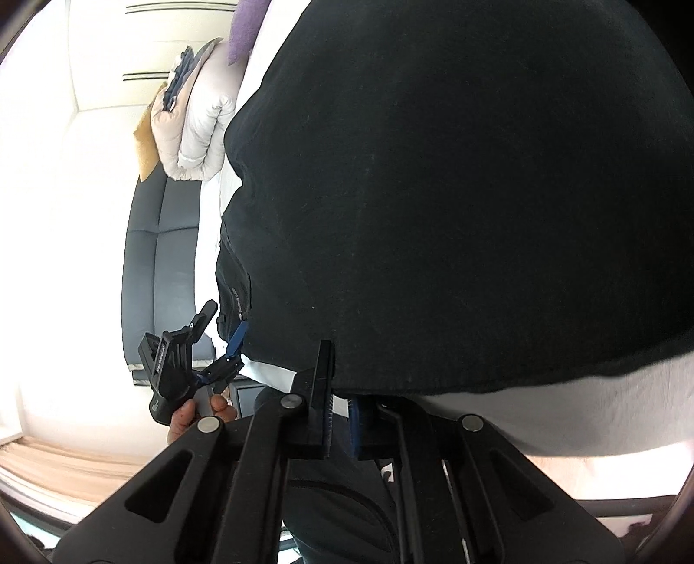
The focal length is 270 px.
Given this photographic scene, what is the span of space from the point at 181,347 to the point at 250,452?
0.328m

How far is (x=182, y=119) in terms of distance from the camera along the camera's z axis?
90.4 cm

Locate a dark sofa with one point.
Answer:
(161,260)

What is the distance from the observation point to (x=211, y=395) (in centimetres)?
29.8

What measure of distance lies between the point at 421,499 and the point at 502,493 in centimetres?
2.2

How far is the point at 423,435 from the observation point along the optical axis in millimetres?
67

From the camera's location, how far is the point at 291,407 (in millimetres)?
78

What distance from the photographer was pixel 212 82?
2.651 ft

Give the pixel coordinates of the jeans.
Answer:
[455,195]

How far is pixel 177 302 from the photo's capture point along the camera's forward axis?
5.852ft

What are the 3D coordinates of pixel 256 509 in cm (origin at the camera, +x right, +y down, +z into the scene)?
(-1.9, 4.8, 4.1)

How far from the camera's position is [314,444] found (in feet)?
0.223

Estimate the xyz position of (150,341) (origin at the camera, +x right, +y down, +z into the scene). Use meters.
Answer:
(-0.293, 0.085, 0.323)

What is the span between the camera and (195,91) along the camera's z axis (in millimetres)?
829
